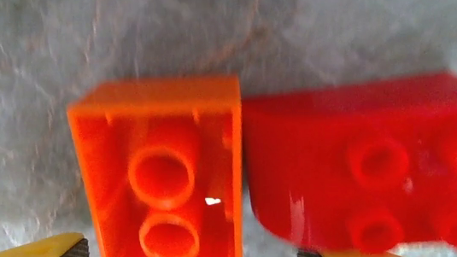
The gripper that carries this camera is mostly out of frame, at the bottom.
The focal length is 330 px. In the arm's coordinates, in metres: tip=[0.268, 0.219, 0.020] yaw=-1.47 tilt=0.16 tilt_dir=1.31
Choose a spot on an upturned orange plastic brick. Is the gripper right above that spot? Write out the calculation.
Upturned orange plastic brick: pixel (162, 211)
Going straight down, the gripper lands at: (192, 248)
Error right in the image ≈ -0.004 m
Error up in the image ≈ 0.024 m
Image right, in the arm's axes = (cos(yaw), sin(yaw)) = (cos(-1.47), sin(-1.47)) = (0.101, -0.995)
Image up, in the arm's axes = (-sin(yaw), cos(yaw)) = (0.995, 0.101)
Move = error right * image right + error up * image up = -0.004 * (0.101, -0.995) + 0.024 * (0.995, 0.101) = (0.023, 0.006) m
New position = tip + move = (0.268, 0.219) + (0.023, 0.006) = (0.291, 0.225) m
Length of the move = sqrt(0.023^2 + 0.006^2) = 0.024 m
Lined up (within 0.02 m)? 0.024 >= 0.02, so no
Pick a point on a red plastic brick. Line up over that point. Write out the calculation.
Red plastic brick: pixel (350, 177)
Going straight down, the gripper lands at: (192, 248)
Error right in the image ≈ 0.034 m
Error up in the image ≈ 0.034 m
Image right, in the arm's axes = (cos(yaw), sin(yaw)) = (cos(-1.47), sin(-1.47)) = (0.101, -0.995)
Image up, in the arm's axes = (-sin(yaw), cos(yaw)) = (0.995, 0.101)
Move = error right * image right + error up * image up = 0.034 * (0.101, -0.995) + 0.034 * (0.995, 0.101) = (0.037, -0.030) m
New position = tip + move = (0.268, 0.219) + (0.037, -0.030) = (0.305, 0.189) m
Length of the move = sqrt(0.037^2 + (-0.030)^2) = 0.048 m
Lined up to begin with (within 0.02 m)? 0.048 >= 0.02, so no
